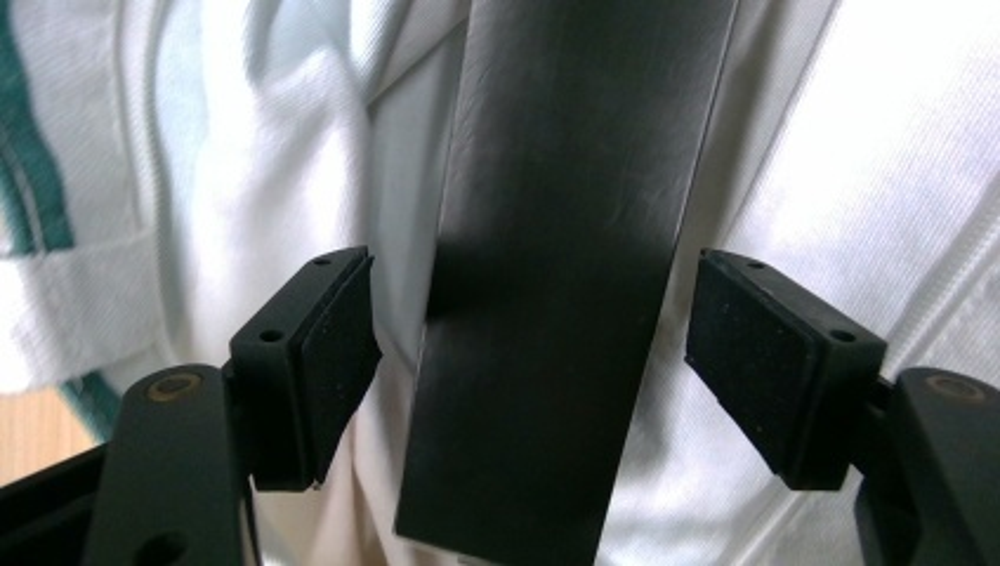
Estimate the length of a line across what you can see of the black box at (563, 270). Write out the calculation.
Physical span ≈ 4.8 cm
Opposite edges: (438, 243), (664, 293)
Span in the image = √((664 − 438)² + (293 − 243)²) = 231 px
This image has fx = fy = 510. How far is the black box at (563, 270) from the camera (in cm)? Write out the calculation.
Depth = focal length × physical span / span in the image = 510 × 4.8 / 231 = 10.6 cm
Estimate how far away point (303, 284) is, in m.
0.09
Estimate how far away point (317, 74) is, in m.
0.12
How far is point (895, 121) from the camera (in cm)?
10.8
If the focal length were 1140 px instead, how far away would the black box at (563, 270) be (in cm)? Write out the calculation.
Depth = focal length × physical span / span in the image = 1140 × 4.8 / 231 = 23.7 cm
